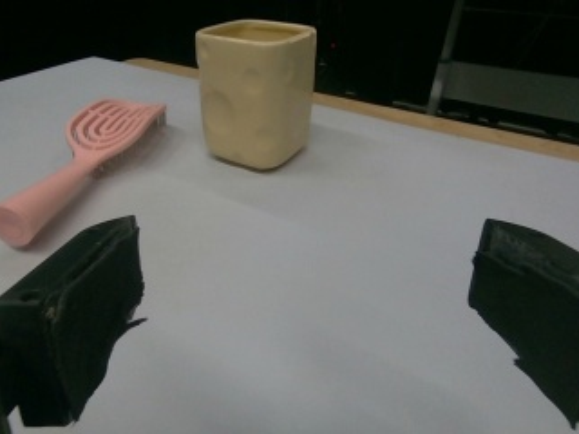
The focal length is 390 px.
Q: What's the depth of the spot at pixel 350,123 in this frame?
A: 45.1 centimetres
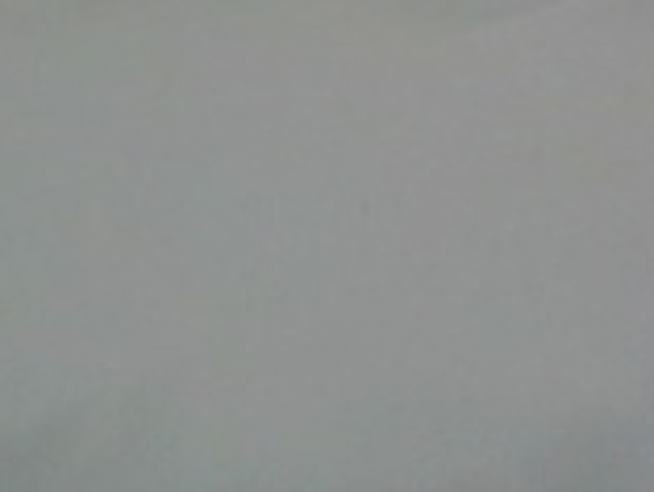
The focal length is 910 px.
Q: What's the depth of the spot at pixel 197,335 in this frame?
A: 18.7 centimetres
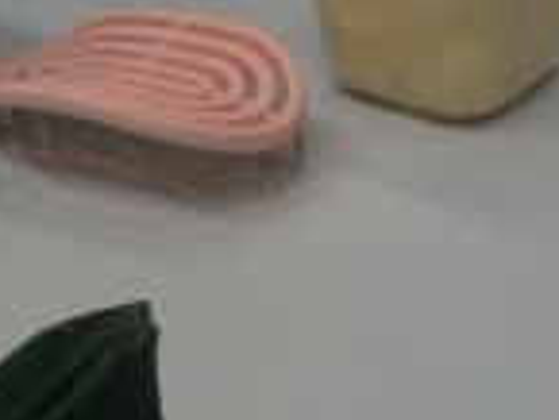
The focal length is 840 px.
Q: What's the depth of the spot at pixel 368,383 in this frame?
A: 20.6 centimetres
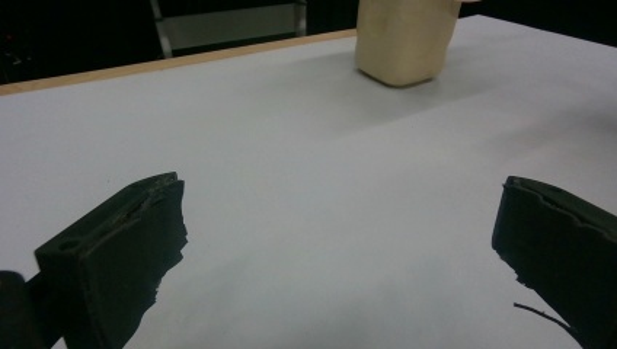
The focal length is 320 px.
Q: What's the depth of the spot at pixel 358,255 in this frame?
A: 17.5 centimetres
